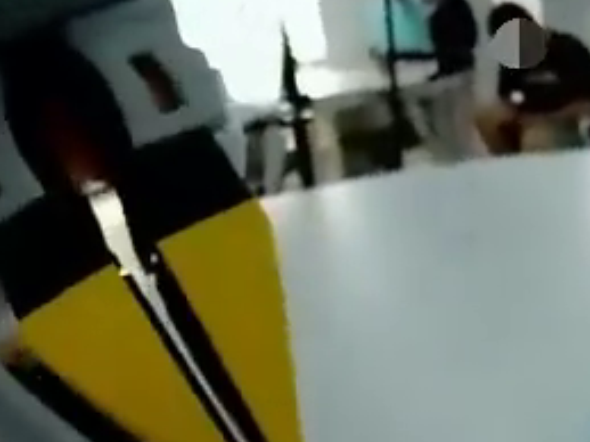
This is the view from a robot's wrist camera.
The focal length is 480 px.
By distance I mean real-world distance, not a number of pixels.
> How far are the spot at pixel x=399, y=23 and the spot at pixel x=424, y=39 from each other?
The distance is about 111 mm.
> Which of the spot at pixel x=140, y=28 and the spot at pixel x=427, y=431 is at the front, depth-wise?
The spot at pixel x=140, y=28 is the nearer one.
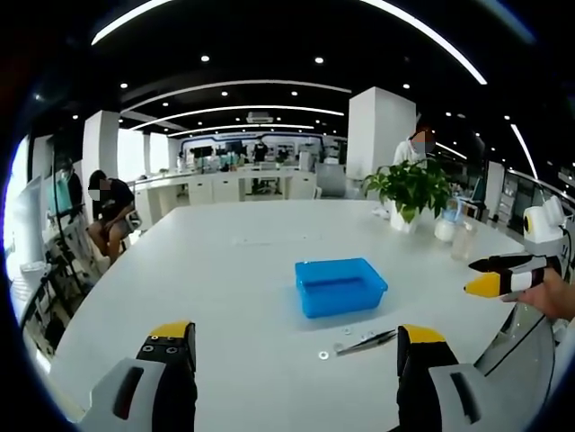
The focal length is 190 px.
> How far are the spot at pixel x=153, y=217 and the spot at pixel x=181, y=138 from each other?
The distance is about 3645 mm.
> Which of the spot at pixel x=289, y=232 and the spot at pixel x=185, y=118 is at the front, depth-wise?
The spot at pixel x=289, y=232 is the nearer one.
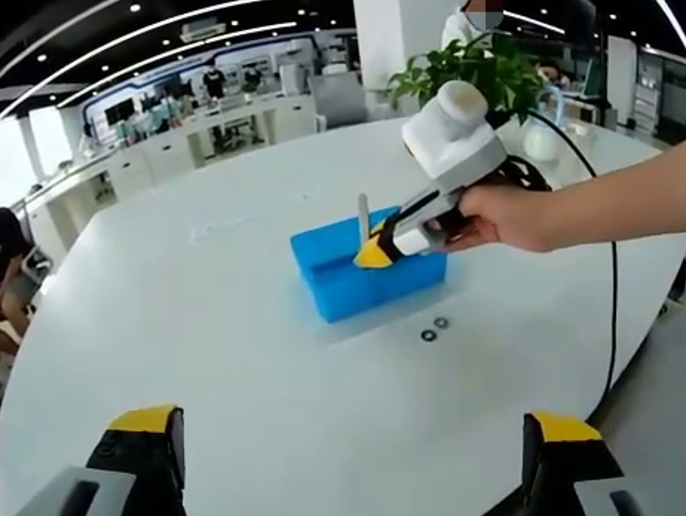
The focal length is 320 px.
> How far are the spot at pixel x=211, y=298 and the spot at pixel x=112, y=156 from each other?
The distance is about 2491 mm.
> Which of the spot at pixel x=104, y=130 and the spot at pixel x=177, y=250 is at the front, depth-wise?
The spot at pixel x=177, y=250 is the nearer one.
